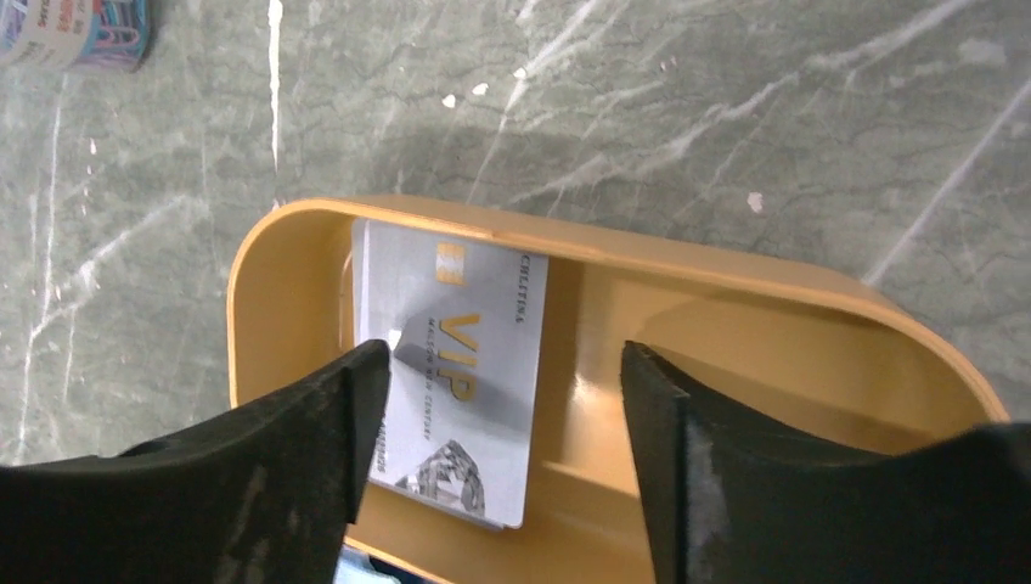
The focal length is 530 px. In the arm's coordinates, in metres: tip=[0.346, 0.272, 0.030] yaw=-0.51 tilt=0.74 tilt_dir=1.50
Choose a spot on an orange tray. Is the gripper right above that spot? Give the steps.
Orange tray: at (782, 333)
Spot straight below the gripper: (504, 355)
Error right in the picture ~ 0.072 m
Error up in the picture ~ 0.008 m
Picture right, in the arm's axes = (cos(yaw), sin(yaw)) = (cos(-0.51), sin(-0.51)) = (0.873, -0.488)
Picture up, in the arm's axes = (-sin(yaw), cos(yaw)) = (0.488, 0.873)
Move = error right * picture right + error up * picture up = 0.072 * (0.873, -0.488) + 0.008 * (0.488, 0.873) = (0.067, -0.028) m
Goal = tip + move = (0.346, 0.272) + (0.067, -0.028) = (0.413, 0.244) m
Length of the move = sqrt(0.067**2 + (-0.028)**2) = 0.073 m
Lined up (within 0.02 m)? 0.073 >= 0.02, so no
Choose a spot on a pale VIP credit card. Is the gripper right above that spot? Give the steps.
Pale VIP credit card: at (449, 291)
Spot straight below the gripper: (504, 355)
Error right in the picture ~ -0.013 m
Error up in the picture ~ 0.019 m
Picture right, in the arm's axes = (cos(yaw), sin(yaw)) = (cos(-0.51), sin(-0.51)) = (0.873, -0.488)
Picture up, in the arm's axes = (-sin(yaw), cos(yaw)) = (0.488, 0.873)
Move = error right * picture right + error up * picture up = -0.013 * (0.873, -0.488) + 0.019 * (0.488, 0.873) = (-0.002, 0.023) m
Goal = tip + move = (0.346, 0.272) + (-0.002, 0.023) = (0.344, 0.295) m
Length of the move = sqrt((-0.002)**2 + 0.023**2) = 0.023 m
Lined up (within 0.02 m)? 0.023 >= 0.02, so no
